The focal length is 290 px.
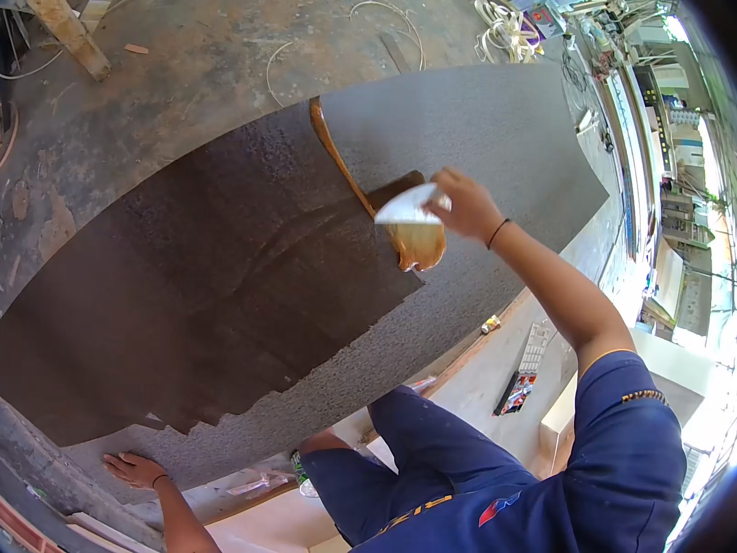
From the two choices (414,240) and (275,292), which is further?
(414,240)

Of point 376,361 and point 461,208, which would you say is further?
point 376,361

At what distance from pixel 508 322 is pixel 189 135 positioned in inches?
65.55

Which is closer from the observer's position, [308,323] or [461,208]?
[461,208]

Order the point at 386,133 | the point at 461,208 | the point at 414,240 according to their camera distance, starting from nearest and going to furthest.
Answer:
the point at 461,208, the point at 386,133, the point at 414,240

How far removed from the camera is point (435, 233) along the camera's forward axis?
51.6 centimetres

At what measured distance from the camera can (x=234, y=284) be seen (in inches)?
14.95

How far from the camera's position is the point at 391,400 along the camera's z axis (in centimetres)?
58.0

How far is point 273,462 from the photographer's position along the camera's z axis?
1043 mm

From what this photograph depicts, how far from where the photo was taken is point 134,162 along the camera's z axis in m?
0.615

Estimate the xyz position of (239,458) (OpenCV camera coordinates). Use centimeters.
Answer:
(-24.1, 35.9, 42.9)

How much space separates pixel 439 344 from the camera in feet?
1.777

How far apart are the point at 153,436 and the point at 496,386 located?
1.653m

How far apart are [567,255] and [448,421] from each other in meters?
1.862

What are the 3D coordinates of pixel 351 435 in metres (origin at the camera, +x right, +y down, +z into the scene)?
(-0.064, 0.760, 1.206)

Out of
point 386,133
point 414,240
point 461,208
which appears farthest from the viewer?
point 414,240

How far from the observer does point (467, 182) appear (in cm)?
37.3

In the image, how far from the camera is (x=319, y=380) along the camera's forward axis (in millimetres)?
474

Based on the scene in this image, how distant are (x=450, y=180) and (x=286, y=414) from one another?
0.471 metres

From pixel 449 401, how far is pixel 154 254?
4.744ft

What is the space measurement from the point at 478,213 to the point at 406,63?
97.4 centimetres

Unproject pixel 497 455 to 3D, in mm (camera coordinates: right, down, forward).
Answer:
(244, 322, 405)

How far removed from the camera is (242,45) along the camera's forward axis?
67.0cm
